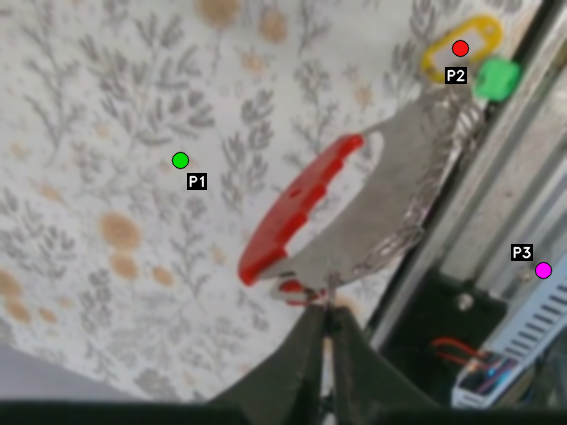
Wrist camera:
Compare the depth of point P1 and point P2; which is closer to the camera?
Point P2.
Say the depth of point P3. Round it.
34 cm.
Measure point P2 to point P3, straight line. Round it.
17 cm.
